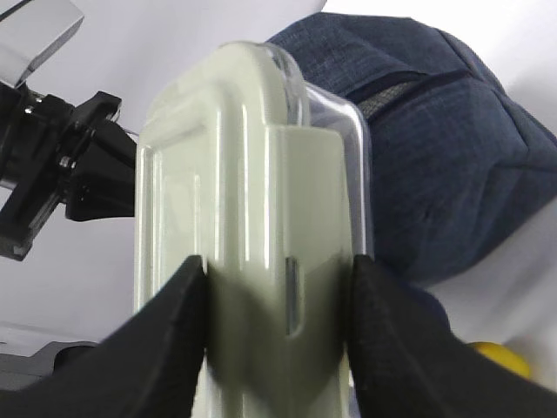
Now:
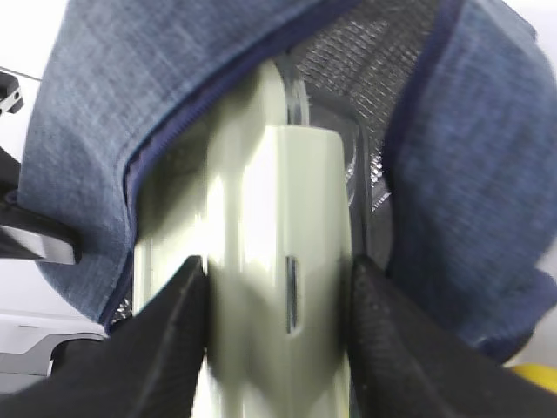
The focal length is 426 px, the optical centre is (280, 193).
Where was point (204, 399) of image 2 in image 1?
moved
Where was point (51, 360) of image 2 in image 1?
[55, 366]
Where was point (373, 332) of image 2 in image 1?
on the gripper
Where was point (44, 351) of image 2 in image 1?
[48, 357]
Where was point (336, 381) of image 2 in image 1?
moved
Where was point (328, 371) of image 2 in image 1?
moved
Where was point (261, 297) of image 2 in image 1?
moved
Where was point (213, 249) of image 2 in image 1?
moved
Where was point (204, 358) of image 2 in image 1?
moved
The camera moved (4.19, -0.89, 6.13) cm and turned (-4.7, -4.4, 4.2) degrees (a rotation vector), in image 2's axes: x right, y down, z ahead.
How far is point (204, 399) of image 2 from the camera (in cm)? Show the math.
Match in image 1: it moved, so can't triangulate
Estimated depth ≈ 10.1 cm
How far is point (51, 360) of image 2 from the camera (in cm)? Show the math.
Match in image 1: (55, 366)
Lens distortion: small
With the camera's turn undone = (55, 366) rotated by (4.7, 4.4, -4.2) degrees = (112, 335)
Parallax in x = 112 − 51 = 61 px
Pixels from centre = 112 − 280 = -168 px
Depth = (focal length × move right − pixels from centre × move ahead) ÷ parallax = (426 × 4.19 − (-168) × 6.13) ÷ 61 = (1784.94 − (-1029.84)) ÷ 61 = 2814.78 ÷ 61 = 46.1 cm
